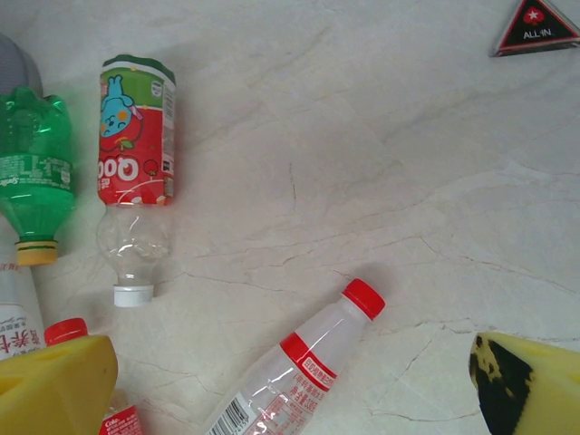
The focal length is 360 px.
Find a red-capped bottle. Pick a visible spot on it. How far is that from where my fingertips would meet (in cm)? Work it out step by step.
Where the fingertips would meet: pixel (291, 353), depth ≈ 9.3 cm
Red-capped bottle: pixel (290, 385), depth ≈ 23.2 cm
Forward = object depth - fingertip depth = 23.2 - 9.3 = 13.9 cm
Right of the fingertips ≈ 0.2 cm
Down from the fingertips ≈ 7.4 cm
Straight-line distance = √(forward² + right² + down²) = √(13.9² + 0.2² + 7.4²) = 15.7 cm
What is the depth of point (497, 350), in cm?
8.1
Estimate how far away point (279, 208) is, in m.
0.31
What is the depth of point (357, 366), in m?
0.27
